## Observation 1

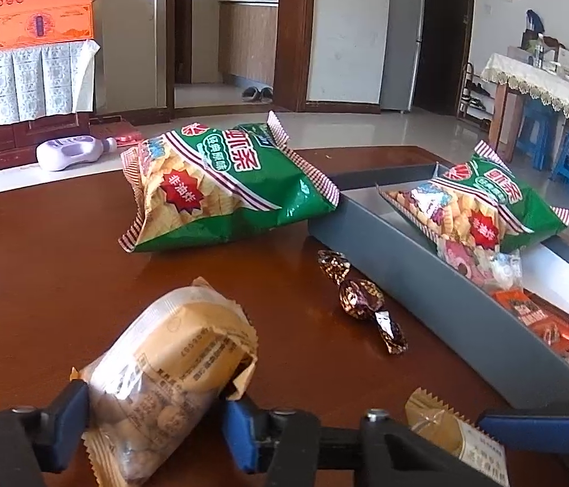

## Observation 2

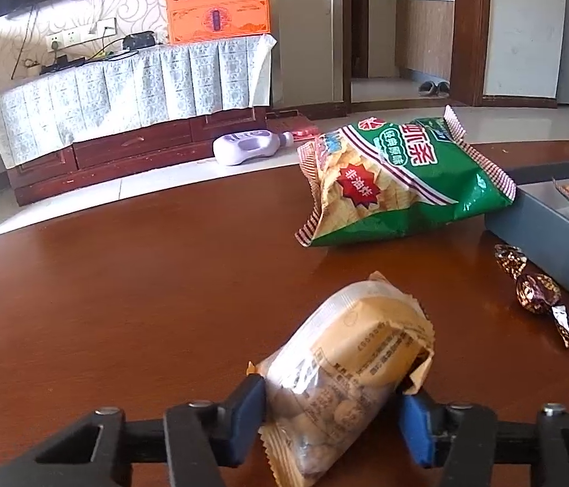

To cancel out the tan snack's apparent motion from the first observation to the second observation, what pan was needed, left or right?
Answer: right
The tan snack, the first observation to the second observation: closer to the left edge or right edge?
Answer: right edge
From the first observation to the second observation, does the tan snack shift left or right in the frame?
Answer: right
